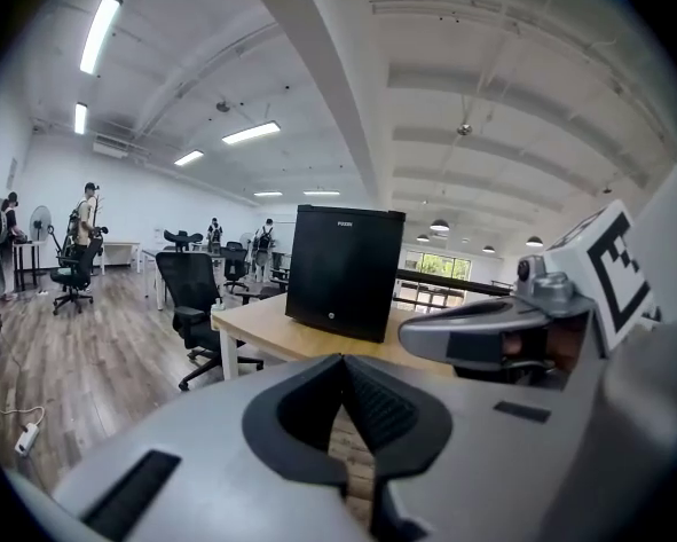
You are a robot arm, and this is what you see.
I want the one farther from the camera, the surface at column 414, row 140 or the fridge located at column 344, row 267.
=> surface at column 414, row 140
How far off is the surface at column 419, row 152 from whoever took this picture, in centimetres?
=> 330.8
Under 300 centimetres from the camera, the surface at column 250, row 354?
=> Yes.
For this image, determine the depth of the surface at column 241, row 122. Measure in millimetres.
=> 2754
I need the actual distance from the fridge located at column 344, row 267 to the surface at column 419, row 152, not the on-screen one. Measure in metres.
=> 4.229
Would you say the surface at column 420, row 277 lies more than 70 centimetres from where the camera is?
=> Yes.
